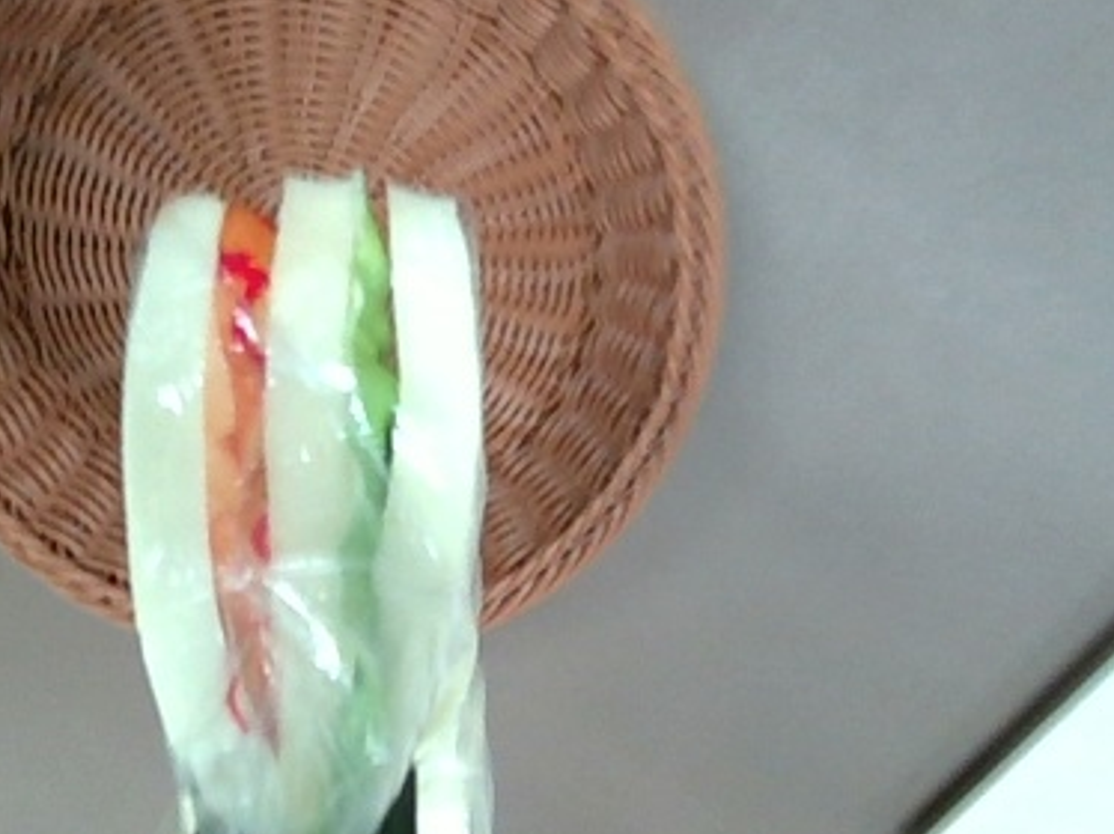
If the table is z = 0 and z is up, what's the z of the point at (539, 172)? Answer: 18 millimetres.
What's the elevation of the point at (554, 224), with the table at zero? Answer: 17 millimetres.
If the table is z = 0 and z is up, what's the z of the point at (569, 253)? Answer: 16 millimetres.
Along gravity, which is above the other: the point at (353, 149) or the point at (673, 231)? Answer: The point at (673, 231).
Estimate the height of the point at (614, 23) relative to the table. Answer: 56 millimetres.
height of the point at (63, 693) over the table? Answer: 0 millimetres.
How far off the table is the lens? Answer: 434 millimetres.
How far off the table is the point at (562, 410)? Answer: 19 millimetres.
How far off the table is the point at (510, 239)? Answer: 18 millimetres.
